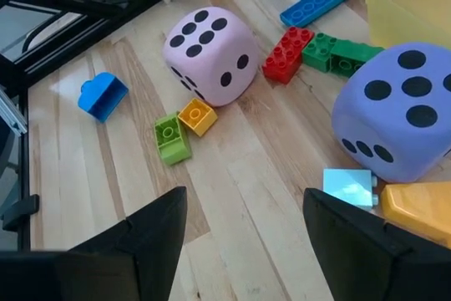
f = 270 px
Turn this picture through a full turn: is the yellow block at pixel (438, 212) then on the right or left of it?

Right

If the image were rotated 180 degrees, which side would the yellow block at pixel (438, 212) be on, right or left?

Left

